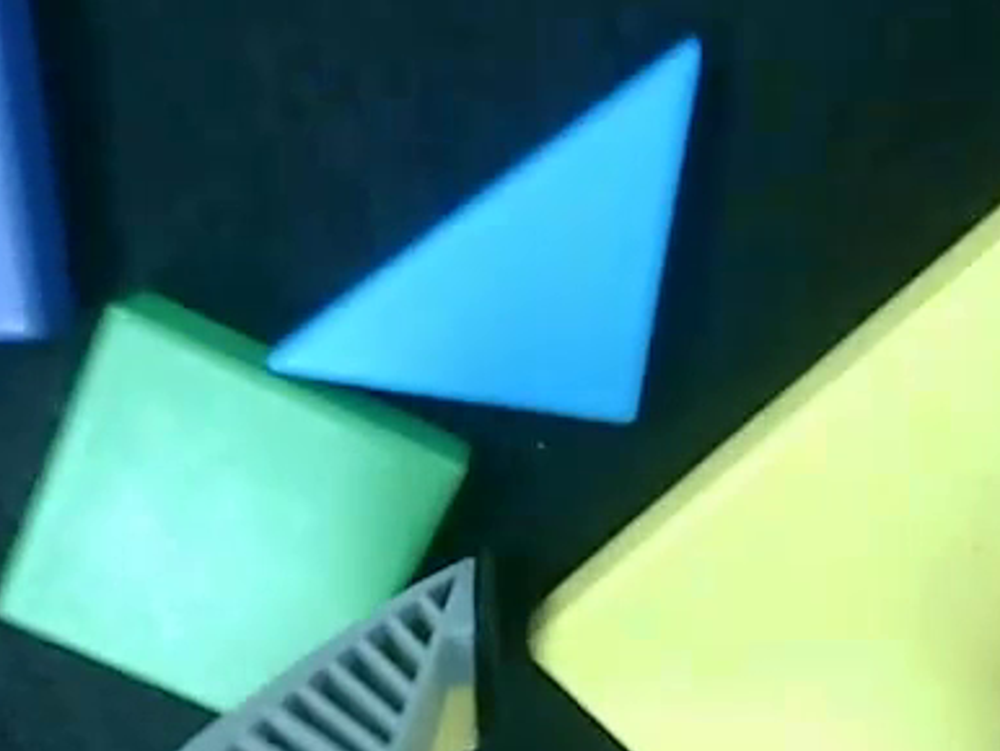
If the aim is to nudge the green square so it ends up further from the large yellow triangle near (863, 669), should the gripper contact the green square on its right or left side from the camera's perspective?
Right.
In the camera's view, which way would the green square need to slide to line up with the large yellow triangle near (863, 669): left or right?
Right.
